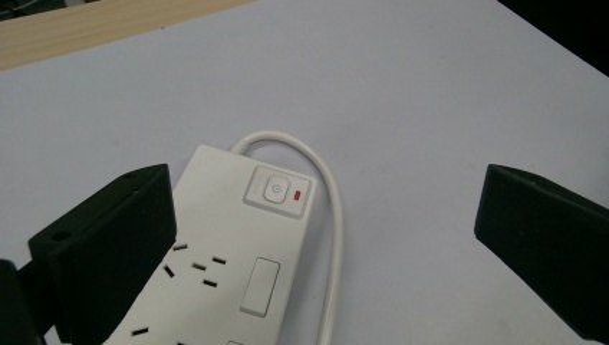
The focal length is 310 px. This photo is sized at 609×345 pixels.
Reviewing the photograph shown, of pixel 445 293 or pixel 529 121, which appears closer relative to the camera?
pixel 445 293

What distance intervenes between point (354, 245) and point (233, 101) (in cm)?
15.2

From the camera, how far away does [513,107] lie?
0.992 feet

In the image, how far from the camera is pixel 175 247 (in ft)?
0.570

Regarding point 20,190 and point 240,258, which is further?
point 20,190

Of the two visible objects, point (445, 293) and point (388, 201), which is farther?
point (388, 201)

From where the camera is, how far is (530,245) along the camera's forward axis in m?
0.076

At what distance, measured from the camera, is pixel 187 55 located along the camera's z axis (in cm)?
28.2

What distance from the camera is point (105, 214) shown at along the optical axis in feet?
0.209

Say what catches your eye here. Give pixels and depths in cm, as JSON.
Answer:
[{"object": "white power strip", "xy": [237, 237], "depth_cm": 18.0}, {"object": "white table", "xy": [433, 86], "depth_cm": 30.0}, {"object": "rocker switch", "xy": [277, 191], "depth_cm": 19.5}]

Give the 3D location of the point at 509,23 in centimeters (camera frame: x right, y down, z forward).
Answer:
(25.0, -18.2, 37.8)

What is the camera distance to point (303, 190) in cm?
19.8

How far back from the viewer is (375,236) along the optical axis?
215mm

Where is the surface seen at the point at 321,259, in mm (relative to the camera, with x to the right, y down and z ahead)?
(11, 56, 203)

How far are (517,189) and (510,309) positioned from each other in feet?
0.559

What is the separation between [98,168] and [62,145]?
1.36 inches

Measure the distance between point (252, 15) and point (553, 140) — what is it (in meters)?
0.317

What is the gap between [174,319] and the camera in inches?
6.14
